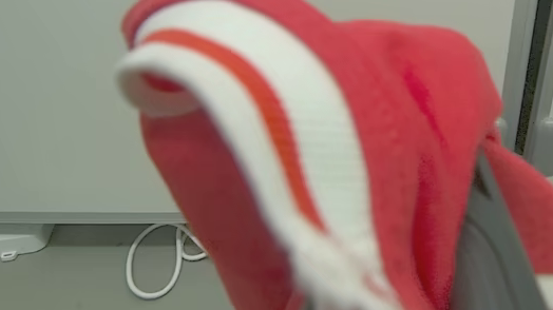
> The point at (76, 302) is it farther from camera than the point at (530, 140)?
Yep
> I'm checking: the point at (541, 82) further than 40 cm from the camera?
Yep
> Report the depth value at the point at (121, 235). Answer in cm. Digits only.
92.4
